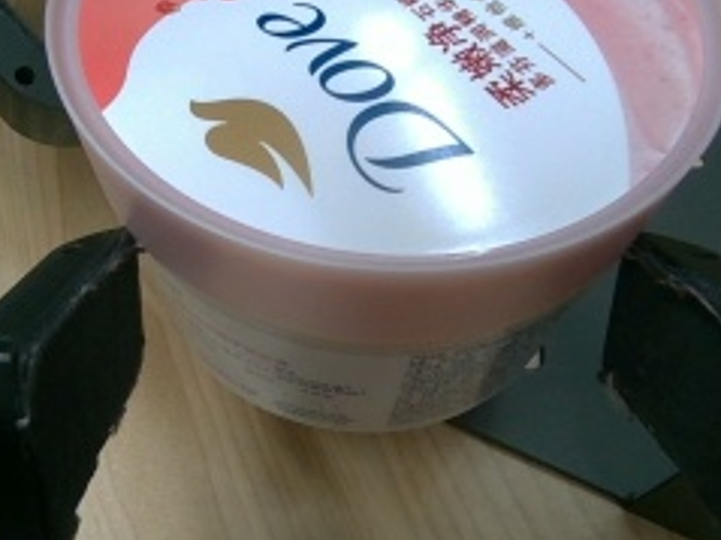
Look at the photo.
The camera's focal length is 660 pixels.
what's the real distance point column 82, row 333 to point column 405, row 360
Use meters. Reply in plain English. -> Straight-line distance, point column 82, row 333 to point column 405, row 360: 0.038 meters.
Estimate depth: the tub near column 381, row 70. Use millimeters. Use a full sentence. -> The tub near column 381, row 70 is at a depth of 75 millimeters.
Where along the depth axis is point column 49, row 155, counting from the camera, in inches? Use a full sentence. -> Looking through the camera, point column 49, row 155 is about 8.2 inches away.
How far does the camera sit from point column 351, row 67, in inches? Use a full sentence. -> In this image, the depth of point column 351, row 67 is roughly 2.9 inches.
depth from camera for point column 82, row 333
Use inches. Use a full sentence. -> Point column 82, row 333 sits 2.8 inches from the camera.
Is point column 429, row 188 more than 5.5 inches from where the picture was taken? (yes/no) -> no
